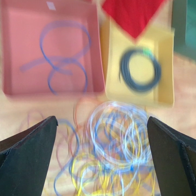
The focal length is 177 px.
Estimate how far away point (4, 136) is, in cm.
32.2
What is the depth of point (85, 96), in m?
0.366
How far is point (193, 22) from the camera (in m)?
0.597
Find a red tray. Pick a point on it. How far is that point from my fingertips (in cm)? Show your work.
Where the fingertips would meet: pixel (101, 122), depth ≈ 14.9 cm
Red tray: pixel (14, 49), depth ≈ 35.0 cm
Ahead = object depth - fingertip depth = 35.0 - 14.9 = 20.1 cm
Right of the fingertips ≈ -17.6 cm
Down from the fingertips ≈ -12.0 cm
Straight-line distance = sqrt(ahead^2 + right^2 + down^2) = sqrt(20.1^2 + (-17.6)^2 + (-12.0)^2) = 29.3 cm
